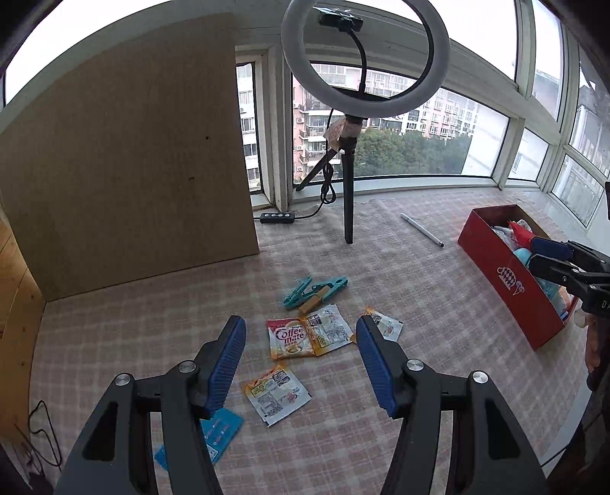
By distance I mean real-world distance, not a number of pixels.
Pixel <300, 235> and pixel <313, 453> are 358 millimetres apart.
Between pixel <283, 389> and pixel <491, 252>, the more distant from the lens is pixel <491, 252>.
Between pixel <283, 389> and pixel <342, 243>, the distance is 274 millimetres.
Pixel <368, 449> lies at a distance from pixel <491, 252> of about 394 millimetres.
